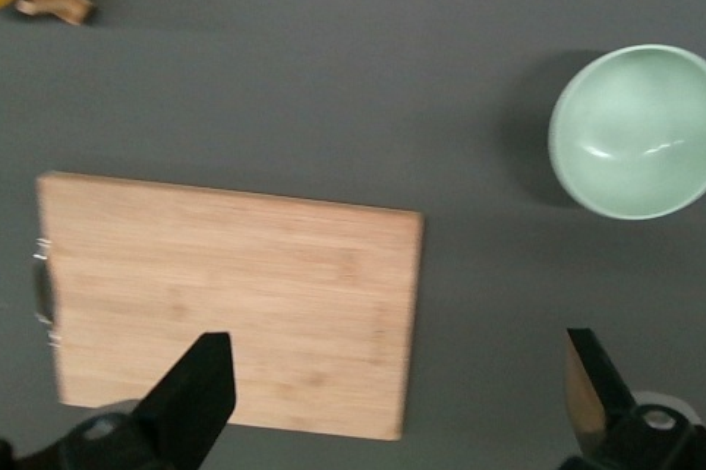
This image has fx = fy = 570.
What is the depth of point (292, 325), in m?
0.52
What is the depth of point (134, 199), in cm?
48.9
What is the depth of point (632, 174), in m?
0.46
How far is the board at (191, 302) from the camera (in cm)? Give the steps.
Physical span ≈ 33.1 cm
Edge pixels: (52, 288), (410, 326)
Span in pixels = √((410 - 52)² + (326 - 288)²) = 360 px
Distance from the camera = focal length × physical span / span in pixels = 570 × 33.1 / 360 = 52.4 cm
